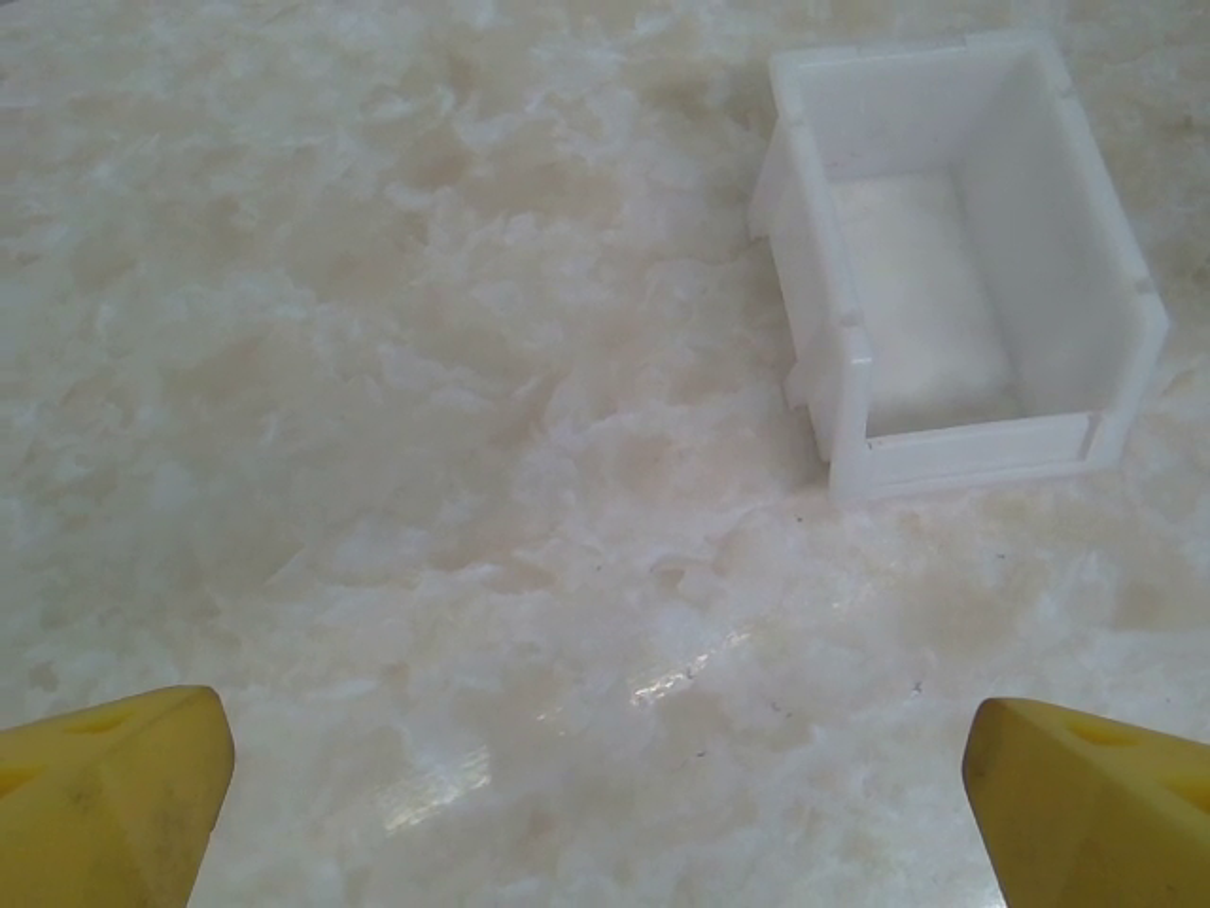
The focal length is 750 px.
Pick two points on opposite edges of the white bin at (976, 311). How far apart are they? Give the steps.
Real span ~ 18.3 cm
Edge pixels: (930, 45), (984, 483)
Span in pixels = sqrt((984 - 930)**2 + (483 - 45)**2) = 441 px
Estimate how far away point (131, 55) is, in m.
0.405
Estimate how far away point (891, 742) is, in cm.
29.9
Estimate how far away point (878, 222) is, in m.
0.369
